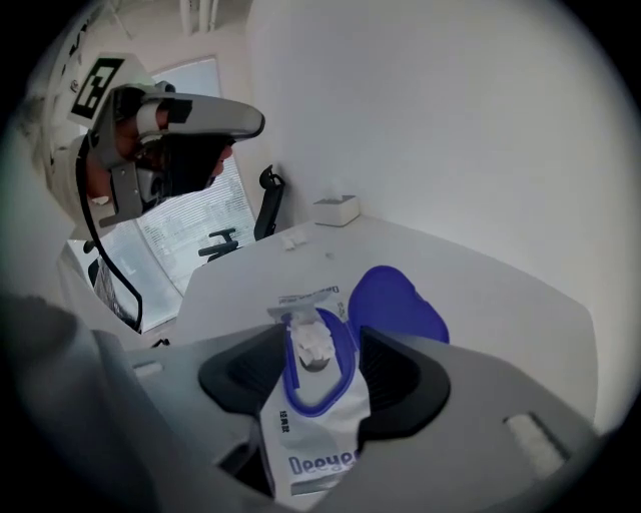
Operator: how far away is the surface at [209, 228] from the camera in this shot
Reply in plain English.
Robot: Estimated at 122.0 centimeters.
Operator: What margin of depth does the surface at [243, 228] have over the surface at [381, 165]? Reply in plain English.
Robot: About 98.1 centimeters further away.
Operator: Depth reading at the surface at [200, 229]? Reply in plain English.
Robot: Somewhere near 118.8 centimeters.
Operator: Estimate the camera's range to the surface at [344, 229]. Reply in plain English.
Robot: Approximately 43.3 centimeters.
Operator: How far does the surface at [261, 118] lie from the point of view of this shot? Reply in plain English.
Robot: I'd estimate 10.1 centimeters.
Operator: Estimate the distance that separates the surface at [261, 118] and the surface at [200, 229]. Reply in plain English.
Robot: 154.7 centimeters or so.
